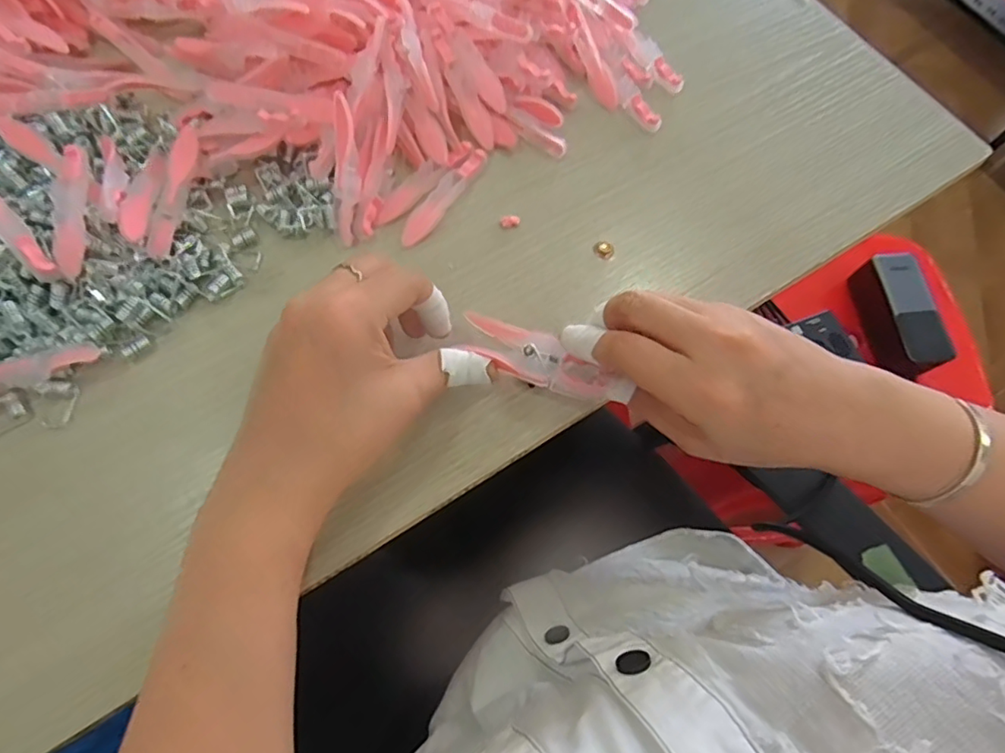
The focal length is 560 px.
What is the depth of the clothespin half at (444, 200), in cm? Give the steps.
Edge pixels: (484, 150), (402, 244)
Actual size ≈ 7.4 cm
Size in the image = √((484 - 402)² + (244 - 150)²) = 125 px
Distance from the camera = focal length × actual size / size in the image = 560 × 7.4 / 125 = 33.2 cm
